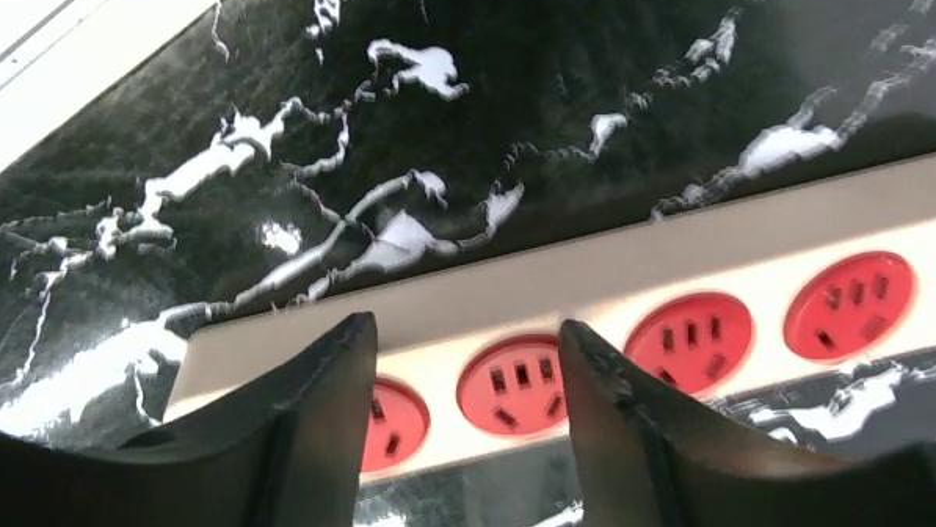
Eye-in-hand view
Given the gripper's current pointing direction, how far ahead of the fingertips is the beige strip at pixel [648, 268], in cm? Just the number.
1.7
